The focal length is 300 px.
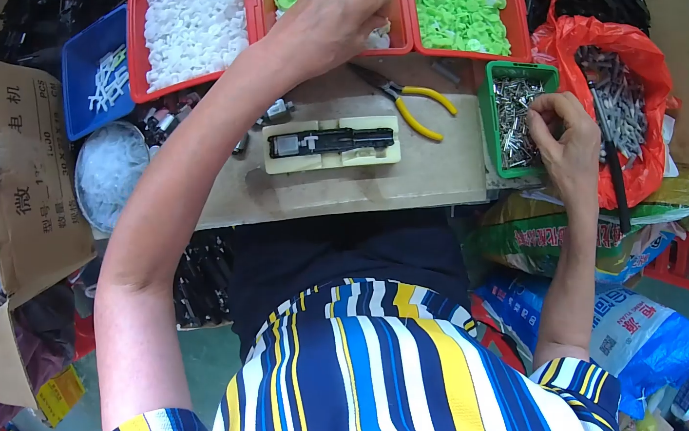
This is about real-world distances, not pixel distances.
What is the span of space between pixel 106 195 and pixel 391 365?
14.33 inches

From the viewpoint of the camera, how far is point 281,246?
435mm

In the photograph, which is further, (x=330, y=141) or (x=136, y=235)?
(x=330, y=141)

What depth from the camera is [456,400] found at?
16.8 centimetres

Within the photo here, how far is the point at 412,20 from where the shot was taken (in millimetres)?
237

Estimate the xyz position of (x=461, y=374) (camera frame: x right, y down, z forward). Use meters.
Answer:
(0.084, 0.112, 0.181)

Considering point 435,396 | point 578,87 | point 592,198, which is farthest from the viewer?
point 578,87

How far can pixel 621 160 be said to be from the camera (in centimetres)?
31.3

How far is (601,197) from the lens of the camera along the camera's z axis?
282 mm

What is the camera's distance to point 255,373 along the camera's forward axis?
222 millimetres

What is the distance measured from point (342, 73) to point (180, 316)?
640mm

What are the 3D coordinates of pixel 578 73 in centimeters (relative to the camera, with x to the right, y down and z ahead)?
(28.5, -18.2, 25.4)

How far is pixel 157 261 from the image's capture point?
0.627 feet

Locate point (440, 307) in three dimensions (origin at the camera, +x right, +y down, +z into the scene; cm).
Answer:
(11.7, 11.1, 33.9)

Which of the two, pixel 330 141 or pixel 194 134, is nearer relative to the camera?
pixel 194 134

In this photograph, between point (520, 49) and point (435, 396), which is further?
point (520, 49)

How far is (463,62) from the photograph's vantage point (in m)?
0.30

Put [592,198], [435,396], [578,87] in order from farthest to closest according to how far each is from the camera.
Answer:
[578,87]
[592,198]
[435,396]

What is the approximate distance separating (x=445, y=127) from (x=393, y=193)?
98mm

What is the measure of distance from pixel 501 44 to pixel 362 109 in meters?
0.18

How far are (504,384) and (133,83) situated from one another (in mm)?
429

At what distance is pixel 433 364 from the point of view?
0.628 ft

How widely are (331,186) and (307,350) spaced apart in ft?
0.55
